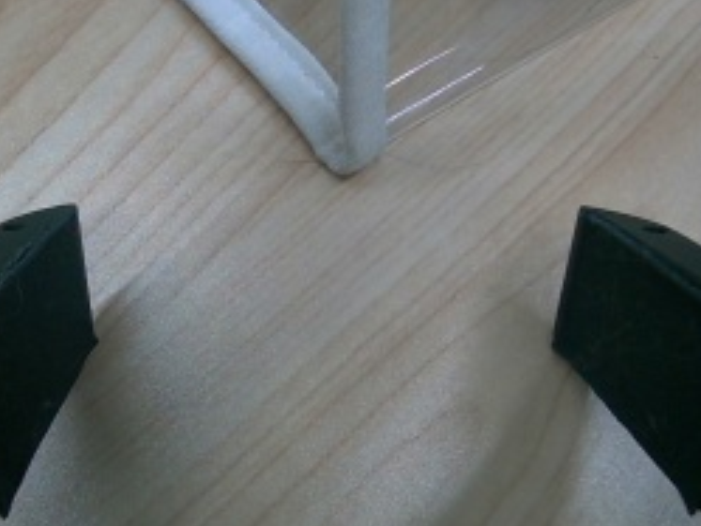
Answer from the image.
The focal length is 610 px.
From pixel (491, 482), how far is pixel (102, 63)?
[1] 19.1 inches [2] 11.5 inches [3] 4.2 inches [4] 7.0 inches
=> 3
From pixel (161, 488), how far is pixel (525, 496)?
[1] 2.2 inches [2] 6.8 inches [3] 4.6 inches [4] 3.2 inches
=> 1
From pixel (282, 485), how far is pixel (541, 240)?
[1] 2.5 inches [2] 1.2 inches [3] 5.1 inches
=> 1
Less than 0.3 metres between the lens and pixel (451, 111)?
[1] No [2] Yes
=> 2
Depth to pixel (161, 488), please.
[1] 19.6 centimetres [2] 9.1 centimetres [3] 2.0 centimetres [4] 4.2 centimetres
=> 2
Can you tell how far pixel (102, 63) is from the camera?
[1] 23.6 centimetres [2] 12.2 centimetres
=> 2
